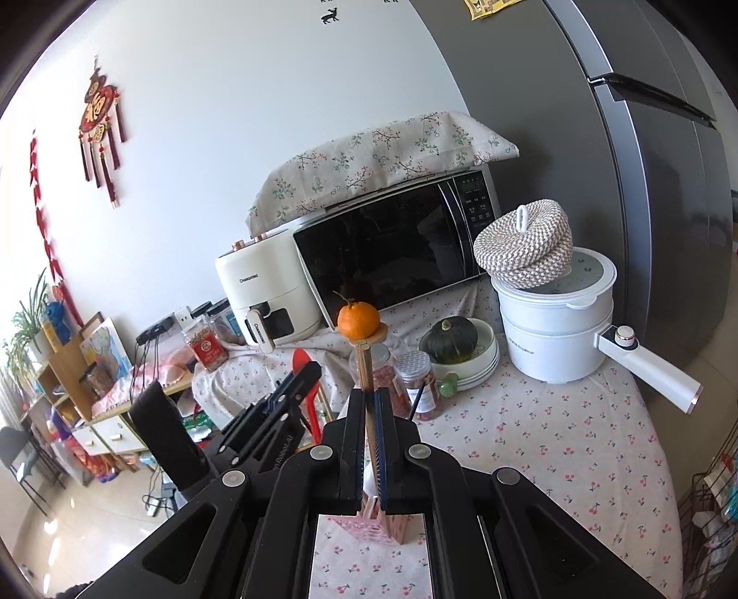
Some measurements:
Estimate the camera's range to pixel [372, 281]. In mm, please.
630mm
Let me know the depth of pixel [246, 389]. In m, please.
0.723m
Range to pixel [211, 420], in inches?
31.2in
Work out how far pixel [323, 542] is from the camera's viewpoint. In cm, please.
32.5cm
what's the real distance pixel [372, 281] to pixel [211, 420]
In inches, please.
27.2in
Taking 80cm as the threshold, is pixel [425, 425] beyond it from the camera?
No
